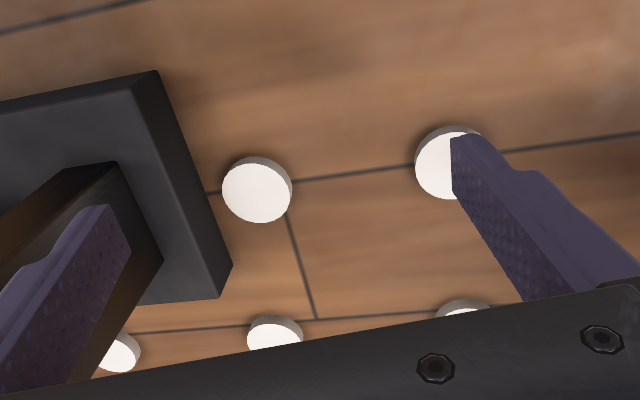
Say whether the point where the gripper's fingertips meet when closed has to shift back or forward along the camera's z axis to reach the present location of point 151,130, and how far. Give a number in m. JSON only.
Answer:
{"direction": "forward", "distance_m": 0.053}

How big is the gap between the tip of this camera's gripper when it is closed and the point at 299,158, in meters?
0.09

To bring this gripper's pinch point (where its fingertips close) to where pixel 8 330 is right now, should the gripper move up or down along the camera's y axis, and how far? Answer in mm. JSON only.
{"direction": "down", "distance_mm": 30}

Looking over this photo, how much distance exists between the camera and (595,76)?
200mm

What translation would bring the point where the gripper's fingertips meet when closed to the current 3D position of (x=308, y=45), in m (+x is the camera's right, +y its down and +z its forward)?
(0.007, -0.068, 0.054)

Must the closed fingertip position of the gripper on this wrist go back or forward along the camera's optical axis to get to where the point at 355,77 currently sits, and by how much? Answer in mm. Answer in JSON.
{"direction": "forward", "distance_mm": 59}

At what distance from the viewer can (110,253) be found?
0.14 meters

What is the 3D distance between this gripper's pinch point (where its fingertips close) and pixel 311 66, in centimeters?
8.4

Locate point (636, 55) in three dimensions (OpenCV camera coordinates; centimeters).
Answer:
(13.3, -6.1, 19.4)

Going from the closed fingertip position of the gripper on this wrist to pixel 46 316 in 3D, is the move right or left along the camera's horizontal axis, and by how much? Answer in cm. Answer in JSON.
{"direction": "left", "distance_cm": 5.3}

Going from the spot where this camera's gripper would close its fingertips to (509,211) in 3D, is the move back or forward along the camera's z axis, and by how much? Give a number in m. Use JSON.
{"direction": "back", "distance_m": 0.046}

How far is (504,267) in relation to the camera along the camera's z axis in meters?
0.12

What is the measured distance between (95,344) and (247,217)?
0.10 meters

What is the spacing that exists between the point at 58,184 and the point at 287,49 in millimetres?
116

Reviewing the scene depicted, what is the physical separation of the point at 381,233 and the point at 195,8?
0.475 ft

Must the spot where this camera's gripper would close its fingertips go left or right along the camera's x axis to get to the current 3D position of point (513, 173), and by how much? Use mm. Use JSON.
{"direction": "right", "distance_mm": 61}

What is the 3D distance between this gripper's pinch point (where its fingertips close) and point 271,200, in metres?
0.09

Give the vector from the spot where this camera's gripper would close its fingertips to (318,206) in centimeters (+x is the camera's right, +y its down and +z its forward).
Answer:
(1.1, 0.5, 9.7)

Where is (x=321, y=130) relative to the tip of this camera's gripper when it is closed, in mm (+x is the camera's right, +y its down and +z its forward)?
(13, -33, 74)

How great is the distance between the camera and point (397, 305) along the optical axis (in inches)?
11.02
